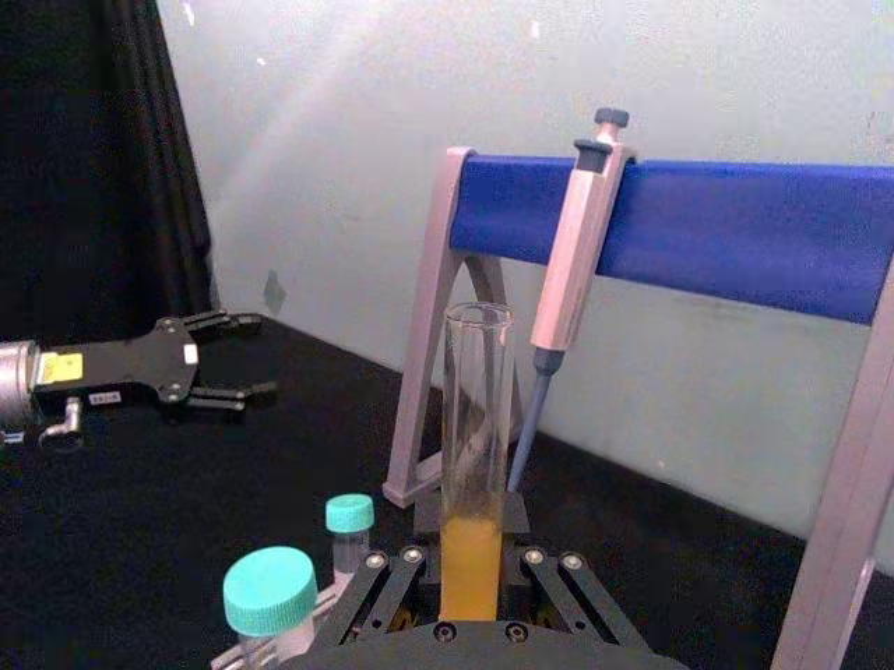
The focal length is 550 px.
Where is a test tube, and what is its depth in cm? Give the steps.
Position in the image: (271, 582)
Edges: (225, 608), (312, 608)
Apparent size = 312 - 225 = 87 px
Physical size ≈ 3.1 cm
Distance = focal length × physical size / apparent size = 550 × 3.1 / 87 = 19.6 cm
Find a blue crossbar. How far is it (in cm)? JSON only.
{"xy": [796, 237], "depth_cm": 25.1}
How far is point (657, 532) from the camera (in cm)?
40.5
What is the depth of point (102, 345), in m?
0.380
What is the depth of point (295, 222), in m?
0.763
